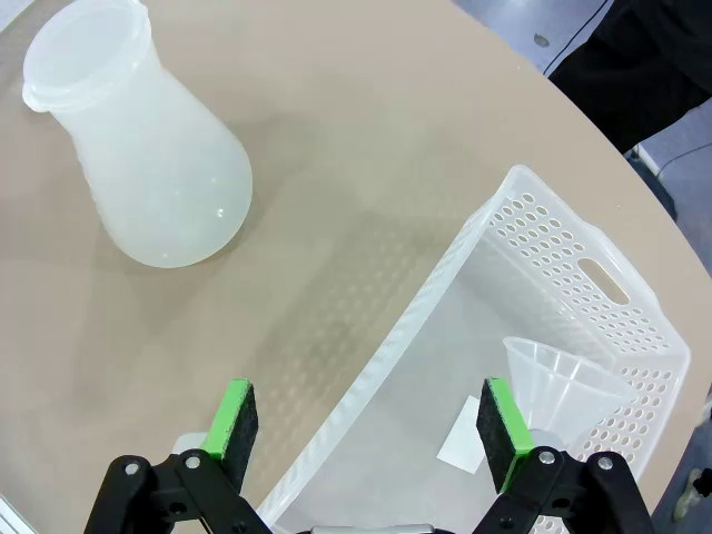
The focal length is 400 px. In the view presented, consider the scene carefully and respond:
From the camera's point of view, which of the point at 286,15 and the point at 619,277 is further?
the point at 286,15

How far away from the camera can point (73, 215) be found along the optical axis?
0.239 m

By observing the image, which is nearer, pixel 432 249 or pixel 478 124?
pixel 432 249

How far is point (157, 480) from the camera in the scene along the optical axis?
0.085 meters

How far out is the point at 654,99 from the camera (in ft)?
2.008

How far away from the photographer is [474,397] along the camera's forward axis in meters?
0.274

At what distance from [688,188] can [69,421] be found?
235.2 centimetres

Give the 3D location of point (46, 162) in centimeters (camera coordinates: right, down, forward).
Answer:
(-24.2, -8.5, 23.8)

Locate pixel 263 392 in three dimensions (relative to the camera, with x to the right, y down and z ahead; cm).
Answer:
(-6.2, 7.7, 25.0)

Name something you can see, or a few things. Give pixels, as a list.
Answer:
- funnel (566,384)

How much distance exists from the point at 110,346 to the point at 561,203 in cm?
30.5

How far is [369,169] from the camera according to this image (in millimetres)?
282

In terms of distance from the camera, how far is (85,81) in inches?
3.66

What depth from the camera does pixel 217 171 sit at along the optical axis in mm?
198

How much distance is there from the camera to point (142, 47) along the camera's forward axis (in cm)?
10.2

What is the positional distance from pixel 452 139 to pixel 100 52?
10.14 inches

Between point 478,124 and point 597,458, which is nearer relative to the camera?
point 597,458

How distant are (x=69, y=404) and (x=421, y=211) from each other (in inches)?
11.41
